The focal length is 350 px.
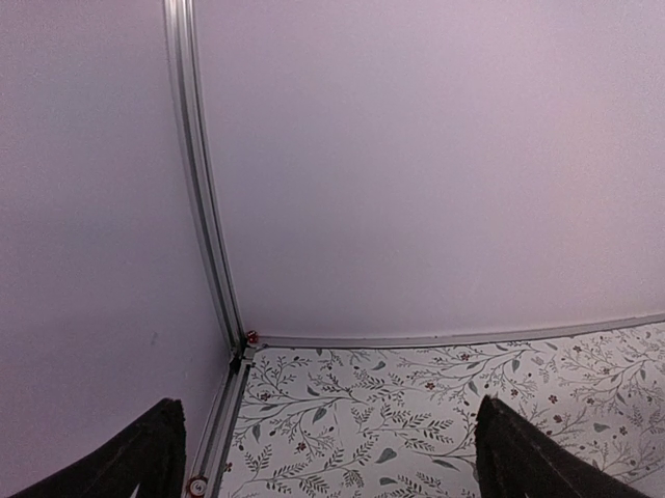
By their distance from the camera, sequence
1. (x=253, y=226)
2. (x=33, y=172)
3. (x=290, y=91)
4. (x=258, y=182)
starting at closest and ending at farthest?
1. (x=33, y=172)
2. (x=290, y=91)
3. (x=258, y=182)
4. (x=253, y=226)

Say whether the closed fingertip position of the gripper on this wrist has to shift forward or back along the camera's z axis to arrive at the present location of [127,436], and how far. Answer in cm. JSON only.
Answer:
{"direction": "back", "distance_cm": 2.6}

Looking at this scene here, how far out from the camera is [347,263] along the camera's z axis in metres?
0.559

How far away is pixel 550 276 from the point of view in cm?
55.1

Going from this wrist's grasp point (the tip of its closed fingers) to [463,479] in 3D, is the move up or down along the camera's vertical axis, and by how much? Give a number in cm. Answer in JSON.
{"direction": "down", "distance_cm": 25.7}

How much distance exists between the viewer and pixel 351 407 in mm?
492

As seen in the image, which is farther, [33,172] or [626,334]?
[626,334]

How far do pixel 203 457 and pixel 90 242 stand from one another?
1.209 feet

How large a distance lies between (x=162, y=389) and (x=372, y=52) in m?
0.507

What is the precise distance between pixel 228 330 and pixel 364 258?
0.925 ft

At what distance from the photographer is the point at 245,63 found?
41.9 cm

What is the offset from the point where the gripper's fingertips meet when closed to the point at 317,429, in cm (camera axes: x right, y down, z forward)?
(-1.7, 21.3, 36.7)

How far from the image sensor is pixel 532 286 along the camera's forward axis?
563 mm

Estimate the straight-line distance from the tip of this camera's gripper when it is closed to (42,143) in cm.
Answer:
28.2

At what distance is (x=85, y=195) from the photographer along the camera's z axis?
0.266 metres

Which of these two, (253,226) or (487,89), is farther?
(253,226)

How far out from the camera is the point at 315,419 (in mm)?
475

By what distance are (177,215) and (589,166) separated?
629 mm

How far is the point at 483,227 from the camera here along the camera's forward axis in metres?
0.517

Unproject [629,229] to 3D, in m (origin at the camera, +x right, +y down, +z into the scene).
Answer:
(0.559, -0.027, 0.497)

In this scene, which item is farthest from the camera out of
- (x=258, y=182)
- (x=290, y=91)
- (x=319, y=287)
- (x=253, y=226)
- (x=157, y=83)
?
(x=319, y=287)

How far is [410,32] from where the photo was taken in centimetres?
39.0

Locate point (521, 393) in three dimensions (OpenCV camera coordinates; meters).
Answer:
(0.309, 0.241, 0.479)

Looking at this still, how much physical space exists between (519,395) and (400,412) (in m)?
0.199

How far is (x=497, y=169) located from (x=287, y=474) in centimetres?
51.6

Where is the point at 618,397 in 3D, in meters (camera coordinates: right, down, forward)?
(0.496, 0.264, 0.427)

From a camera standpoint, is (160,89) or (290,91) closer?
(160,89)
